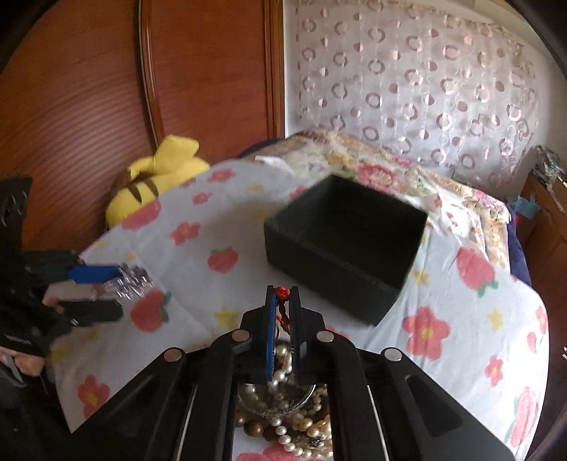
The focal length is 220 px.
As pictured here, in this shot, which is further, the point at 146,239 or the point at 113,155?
the point at 113,155

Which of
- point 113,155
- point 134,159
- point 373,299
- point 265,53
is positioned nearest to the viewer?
point 373,299

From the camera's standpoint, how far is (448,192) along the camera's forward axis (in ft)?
2.792

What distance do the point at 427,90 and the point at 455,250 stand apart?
1768 mm

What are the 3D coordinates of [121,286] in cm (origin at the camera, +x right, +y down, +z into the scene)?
(-11.4, 3.3, 12.0)

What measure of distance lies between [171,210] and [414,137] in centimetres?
193.6

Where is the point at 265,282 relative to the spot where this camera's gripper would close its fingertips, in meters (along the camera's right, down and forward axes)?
(-0.018, 0.007, 0.083)

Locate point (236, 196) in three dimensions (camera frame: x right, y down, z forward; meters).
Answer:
(-0.070, -0.066, 0.327)

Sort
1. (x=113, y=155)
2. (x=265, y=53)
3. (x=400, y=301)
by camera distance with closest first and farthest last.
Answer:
(x=400, y=301) < (x=113, y=155) < (x=265, y=53)

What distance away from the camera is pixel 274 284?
0.690ft

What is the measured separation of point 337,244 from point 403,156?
6.195 ft

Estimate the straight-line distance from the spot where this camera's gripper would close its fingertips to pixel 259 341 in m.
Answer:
0.050

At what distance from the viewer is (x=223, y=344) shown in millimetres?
73

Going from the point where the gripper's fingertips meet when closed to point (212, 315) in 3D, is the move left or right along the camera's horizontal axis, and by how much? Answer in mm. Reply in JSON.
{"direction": "left", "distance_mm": 66}

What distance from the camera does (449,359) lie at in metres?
0.135

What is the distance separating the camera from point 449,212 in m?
0.730

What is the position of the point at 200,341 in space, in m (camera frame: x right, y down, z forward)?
(-0.072, 0.089, 0.166)

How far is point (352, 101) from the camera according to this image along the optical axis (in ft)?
5.254

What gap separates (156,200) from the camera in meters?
0.333

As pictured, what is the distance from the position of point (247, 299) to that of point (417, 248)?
159 mm

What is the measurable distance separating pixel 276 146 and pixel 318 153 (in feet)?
0.749

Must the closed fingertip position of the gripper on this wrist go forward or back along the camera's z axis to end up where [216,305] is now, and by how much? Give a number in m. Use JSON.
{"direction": "forward", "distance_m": 0.064}

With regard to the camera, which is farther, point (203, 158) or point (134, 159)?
point (203, 158)

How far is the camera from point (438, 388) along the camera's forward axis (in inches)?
1.75

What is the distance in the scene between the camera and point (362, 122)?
5.505 feet

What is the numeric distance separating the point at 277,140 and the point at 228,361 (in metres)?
1.305

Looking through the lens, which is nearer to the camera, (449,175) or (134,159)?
(134,159)
